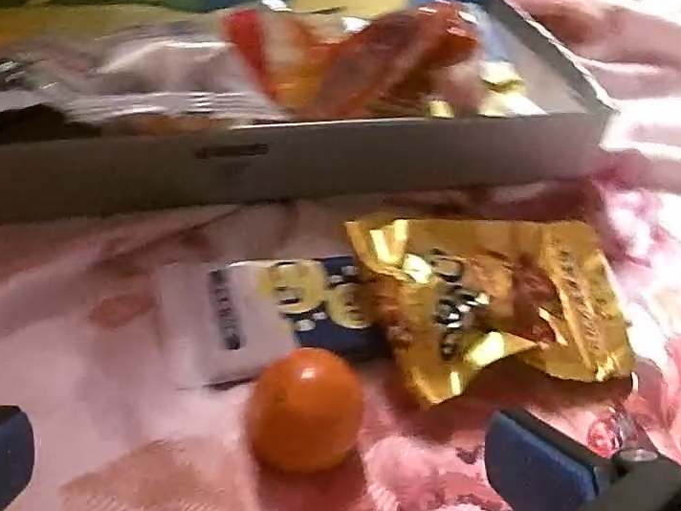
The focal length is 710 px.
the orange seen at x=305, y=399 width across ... 3.1 cm
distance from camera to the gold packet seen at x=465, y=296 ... 21.9 cm
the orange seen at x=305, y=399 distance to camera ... 18.1 cm
